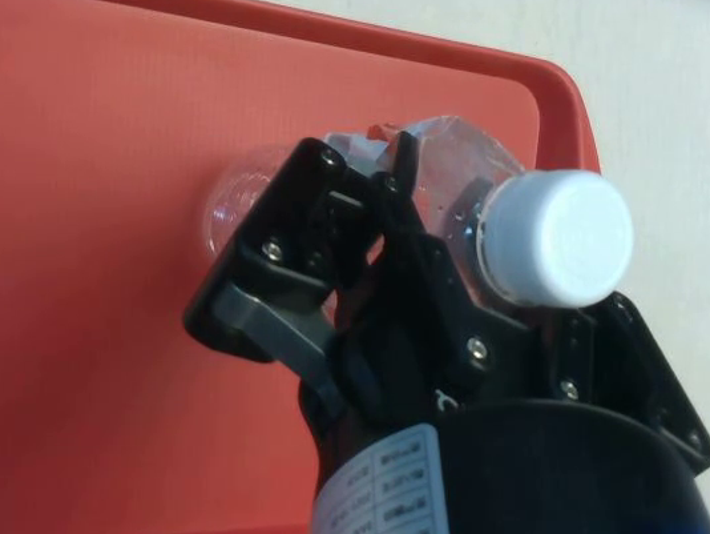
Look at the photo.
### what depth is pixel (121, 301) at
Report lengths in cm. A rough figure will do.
36 centimeters

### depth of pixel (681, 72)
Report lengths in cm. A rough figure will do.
50 centimeters

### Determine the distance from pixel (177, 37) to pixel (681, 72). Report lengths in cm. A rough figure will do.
30 centimeters

